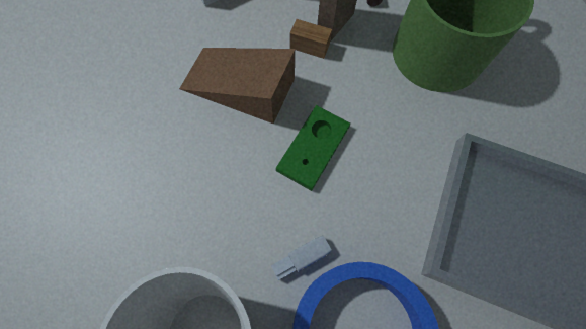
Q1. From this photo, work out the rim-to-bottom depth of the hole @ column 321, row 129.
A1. About 0.007 m

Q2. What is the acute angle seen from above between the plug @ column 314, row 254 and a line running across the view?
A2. About 29 degrees

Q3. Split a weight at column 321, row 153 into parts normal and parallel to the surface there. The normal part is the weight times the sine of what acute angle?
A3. About 90 degrees

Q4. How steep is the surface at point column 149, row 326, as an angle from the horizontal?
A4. About 81 degrees

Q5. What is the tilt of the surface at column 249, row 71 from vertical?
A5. About 64 degrees

